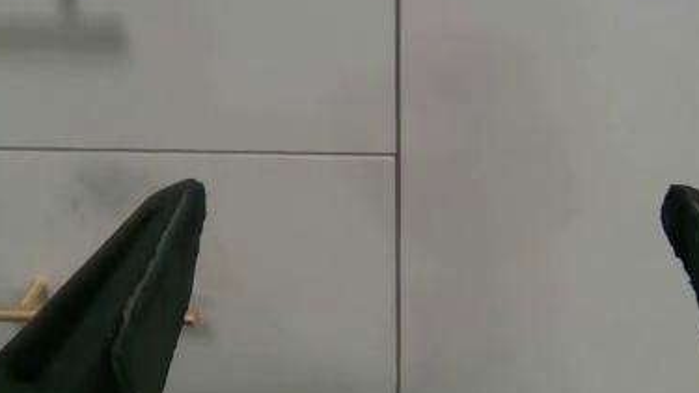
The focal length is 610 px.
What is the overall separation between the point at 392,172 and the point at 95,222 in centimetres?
19.7

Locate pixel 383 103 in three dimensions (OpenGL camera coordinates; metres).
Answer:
(0.019, 0.052, -0.345)

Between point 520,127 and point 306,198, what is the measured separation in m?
0.14

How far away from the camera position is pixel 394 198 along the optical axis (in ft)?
1.27

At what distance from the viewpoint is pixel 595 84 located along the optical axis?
13.10 inches

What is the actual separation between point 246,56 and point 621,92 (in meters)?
0.21

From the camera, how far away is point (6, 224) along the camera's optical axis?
0.41 meters

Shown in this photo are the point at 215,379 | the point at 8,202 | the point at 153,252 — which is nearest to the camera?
the point at 153,252

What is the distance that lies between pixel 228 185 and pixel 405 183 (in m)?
0.11

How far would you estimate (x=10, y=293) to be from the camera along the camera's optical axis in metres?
0.46

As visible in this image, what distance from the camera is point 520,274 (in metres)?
0.43

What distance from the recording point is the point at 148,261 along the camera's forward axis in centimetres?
9.8

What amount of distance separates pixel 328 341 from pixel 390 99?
0.749 feet

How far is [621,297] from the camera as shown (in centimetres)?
44.7

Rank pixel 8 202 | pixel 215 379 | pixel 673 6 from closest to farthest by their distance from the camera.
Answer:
1. pixel 673 6
2. pixel 8 202
3. pixel 215 379

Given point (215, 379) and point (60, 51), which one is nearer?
point (60, 51)

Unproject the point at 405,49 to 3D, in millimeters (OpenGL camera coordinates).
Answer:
(30, 78, -324)

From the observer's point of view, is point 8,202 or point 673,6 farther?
point 8,202

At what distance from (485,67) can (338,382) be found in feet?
1.04

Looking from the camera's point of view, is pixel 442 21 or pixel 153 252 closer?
pixel 153 252

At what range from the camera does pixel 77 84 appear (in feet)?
1.13

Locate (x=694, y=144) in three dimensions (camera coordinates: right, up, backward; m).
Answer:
(0.209, 0.032, -0.356)

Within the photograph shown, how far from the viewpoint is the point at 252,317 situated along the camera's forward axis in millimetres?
470
